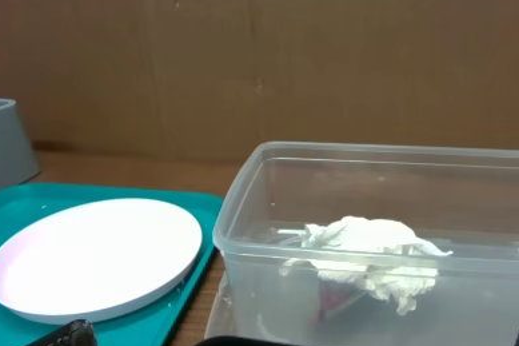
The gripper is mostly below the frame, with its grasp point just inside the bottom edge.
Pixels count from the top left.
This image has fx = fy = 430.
Relative to the end effector, the plate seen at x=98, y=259 falls on the left.
The plate lies ahead of the gripper tips, along the gripper axis, by 274 millimeters.
